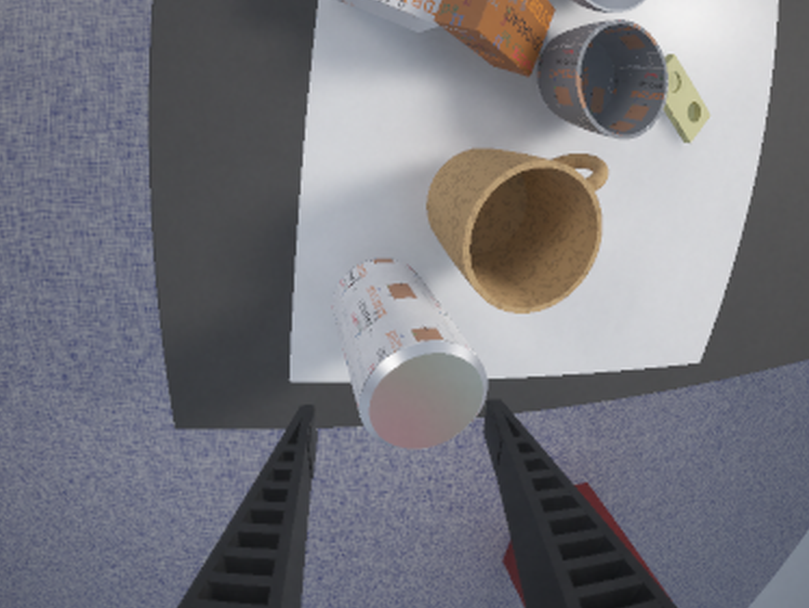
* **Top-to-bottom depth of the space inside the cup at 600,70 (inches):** 2.0
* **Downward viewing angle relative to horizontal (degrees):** 61
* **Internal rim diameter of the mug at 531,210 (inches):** 3.1
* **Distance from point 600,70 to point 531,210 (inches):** 4.5
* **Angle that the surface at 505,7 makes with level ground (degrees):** 38
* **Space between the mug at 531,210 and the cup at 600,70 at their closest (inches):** 0.6
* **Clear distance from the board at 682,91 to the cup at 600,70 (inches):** 1.2
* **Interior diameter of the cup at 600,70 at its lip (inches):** 2.7
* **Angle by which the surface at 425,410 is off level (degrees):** 0
